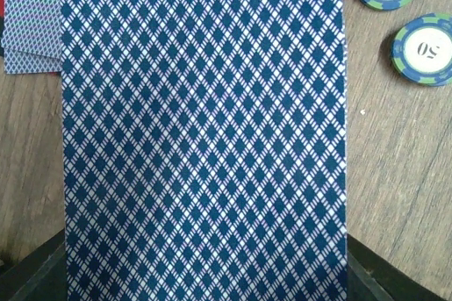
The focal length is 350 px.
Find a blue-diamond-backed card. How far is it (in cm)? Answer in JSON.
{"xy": [204, 83], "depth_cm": 7.2}
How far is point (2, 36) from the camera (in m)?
0.256
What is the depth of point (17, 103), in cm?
25.7
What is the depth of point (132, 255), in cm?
7.1
